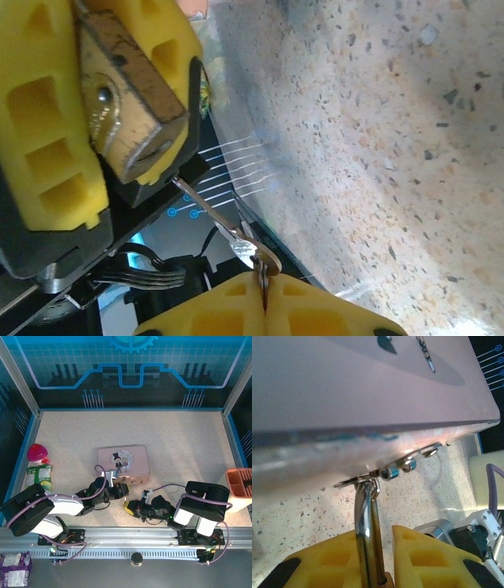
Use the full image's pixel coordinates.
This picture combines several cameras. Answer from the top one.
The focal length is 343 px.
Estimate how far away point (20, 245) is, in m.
0.072
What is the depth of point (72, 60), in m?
0.063
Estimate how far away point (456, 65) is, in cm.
6.6
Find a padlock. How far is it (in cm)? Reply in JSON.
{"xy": [125, 101], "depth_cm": 6.2}
